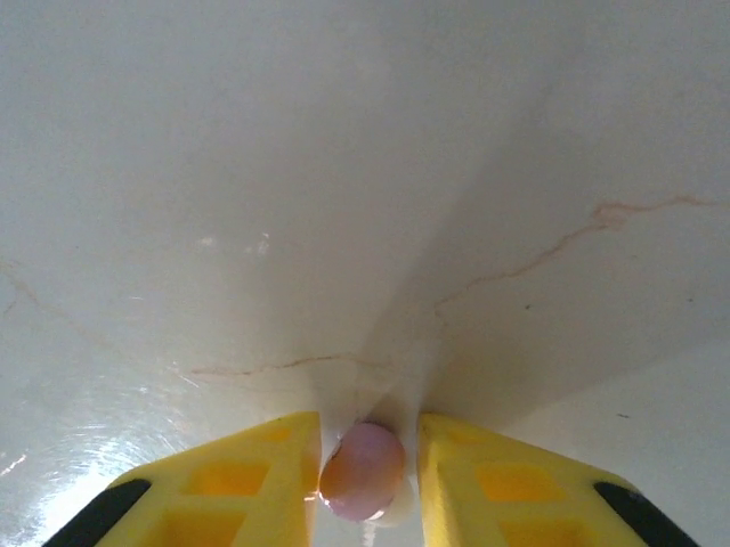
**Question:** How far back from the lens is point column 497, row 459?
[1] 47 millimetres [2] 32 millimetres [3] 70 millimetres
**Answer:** [3]

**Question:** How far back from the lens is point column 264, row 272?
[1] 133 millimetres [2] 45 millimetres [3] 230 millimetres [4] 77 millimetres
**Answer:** [4]

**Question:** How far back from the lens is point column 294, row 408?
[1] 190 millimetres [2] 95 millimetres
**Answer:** [2]

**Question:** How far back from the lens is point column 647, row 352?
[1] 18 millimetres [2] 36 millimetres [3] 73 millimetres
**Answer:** [3]

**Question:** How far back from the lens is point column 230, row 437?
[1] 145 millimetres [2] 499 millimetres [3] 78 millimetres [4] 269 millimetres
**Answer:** [3]

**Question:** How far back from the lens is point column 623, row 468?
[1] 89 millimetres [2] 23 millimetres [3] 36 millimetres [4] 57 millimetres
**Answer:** [1]

